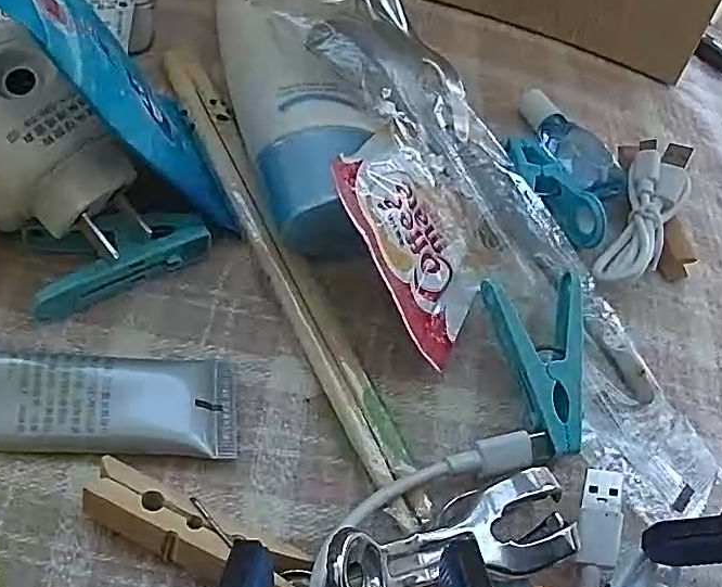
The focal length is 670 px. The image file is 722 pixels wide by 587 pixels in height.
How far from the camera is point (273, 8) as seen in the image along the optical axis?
22.6 cm

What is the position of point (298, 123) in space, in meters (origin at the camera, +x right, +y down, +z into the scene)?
(-0.018, -0.050, 0.192)

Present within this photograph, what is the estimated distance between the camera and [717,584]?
0.17 meters

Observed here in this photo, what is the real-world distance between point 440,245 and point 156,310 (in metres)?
0.08

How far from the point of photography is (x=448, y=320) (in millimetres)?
189

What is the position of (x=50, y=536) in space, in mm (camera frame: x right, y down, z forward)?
(-76, 57, 141)

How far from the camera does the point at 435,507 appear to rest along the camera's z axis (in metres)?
0.17

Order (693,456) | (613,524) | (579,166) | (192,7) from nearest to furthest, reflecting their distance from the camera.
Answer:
(613,524), (693,456), (579,166), (192,7)

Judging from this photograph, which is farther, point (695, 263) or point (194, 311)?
point (695, 263)

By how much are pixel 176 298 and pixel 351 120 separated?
2.89 inches

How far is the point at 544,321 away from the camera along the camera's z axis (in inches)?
7.68

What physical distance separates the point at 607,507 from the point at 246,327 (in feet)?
0.38

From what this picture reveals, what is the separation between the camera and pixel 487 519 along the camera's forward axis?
5.78 inches

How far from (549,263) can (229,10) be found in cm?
14.4

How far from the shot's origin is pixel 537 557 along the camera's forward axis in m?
0.14

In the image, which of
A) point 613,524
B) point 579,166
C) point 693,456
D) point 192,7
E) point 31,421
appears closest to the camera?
point 31,421

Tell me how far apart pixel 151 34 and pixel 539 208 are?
0.516 ft

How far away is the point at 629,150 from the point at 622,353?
0.10 m

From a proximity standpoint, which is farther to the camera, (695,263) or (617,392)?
(695,263)

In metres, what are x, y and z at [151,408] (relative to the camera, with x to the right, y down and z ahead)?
(-0.052, 0.028, 0.158)

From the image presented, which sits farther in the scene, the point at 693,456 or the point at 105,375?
the point at 693,456

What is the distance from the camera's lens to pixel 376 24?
214 millimetres

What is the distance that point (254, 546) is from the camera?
107mm
